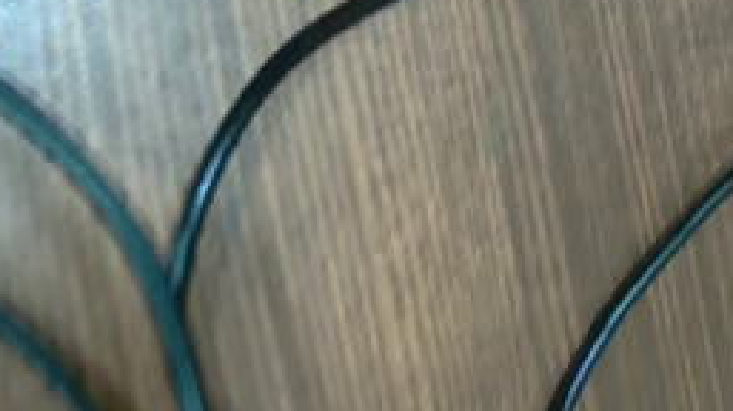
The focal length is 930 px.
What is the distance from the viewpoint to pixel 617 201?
17.0 cm

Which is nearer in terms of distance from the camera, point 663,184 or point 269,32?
point 269,32

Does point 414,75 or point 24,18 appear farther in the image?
point 414,75

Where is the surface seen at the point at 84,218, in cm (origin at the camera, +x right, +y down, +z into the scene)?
(-4.1, 0.2, 13.5)

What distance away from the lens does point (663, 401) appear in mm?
174

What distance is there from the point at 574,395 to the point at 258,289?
0.060 m

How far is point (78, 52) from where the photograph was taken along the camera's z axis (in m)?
0.135

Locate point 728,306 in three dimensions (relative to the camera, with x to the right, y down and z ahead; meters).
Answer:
(0.071, 0.020, 0.180)

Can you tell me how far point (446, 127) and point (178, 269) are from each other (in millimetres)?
51

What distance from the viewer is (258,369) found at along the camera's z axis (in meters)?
0.144

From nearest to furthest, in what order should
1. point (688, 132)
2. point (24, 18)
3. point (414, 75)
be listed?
point (24, 18) < point (414, 75) < point (688, 132)

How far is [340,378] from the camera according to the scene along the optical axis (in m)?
0.149

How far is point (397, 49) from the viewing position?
15.4 cm

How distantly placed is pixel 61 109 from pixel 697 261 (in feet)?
0.389

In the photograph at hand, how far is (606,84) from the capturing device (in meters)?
0.170

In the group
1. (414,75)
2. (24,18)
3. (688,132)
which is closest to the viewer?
(24,18)

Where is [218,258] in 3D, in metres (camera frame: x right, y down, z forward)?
(-0.023, 0.008, 0.142)

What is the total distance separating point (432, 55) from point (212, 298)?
0.054m

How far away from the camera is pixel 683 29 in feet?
0.580

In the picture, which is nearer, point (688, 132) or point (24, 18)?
point (24, 18)

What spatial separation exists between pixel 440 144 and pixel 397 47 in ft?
0.058

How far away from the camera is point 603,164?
0.169 m

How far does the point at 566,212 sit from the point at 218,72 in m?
0.067
